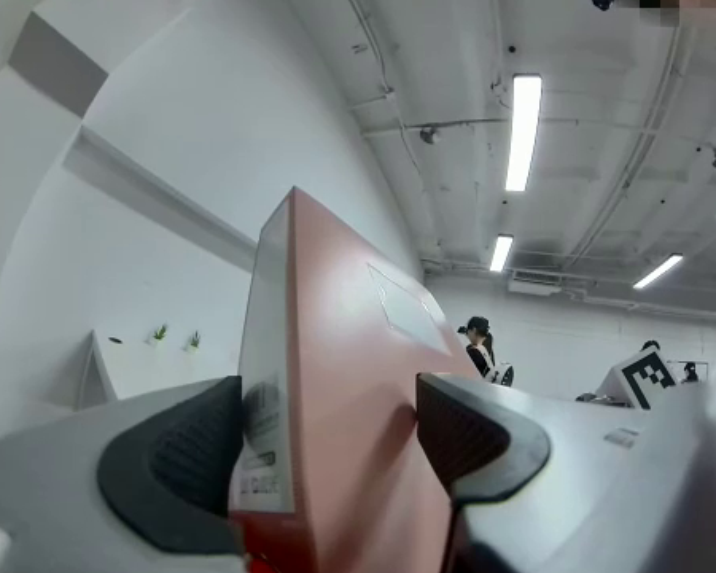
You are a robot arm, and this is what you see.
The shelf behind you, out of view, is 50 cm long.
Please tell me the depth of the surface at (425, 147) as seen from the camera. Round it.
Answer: Looks like 2.5 meters.
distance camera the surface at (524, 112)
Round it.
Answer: 1.3 meters or so.
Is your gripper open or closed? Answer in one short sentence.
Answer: It is partly open, with its jaws on either side of a pink box.
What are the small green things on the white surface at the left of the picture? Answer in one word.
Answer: Plants
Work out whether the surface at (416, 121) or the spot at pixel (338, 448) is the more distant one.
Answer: The surface at (416, 121) is deeper.
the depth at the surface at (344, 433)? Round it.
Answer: Approximately 0.1 meters.
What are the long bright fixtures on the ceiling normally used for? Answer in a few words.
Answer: Lighting the room
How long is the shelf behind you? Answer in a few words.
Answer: 50 cm
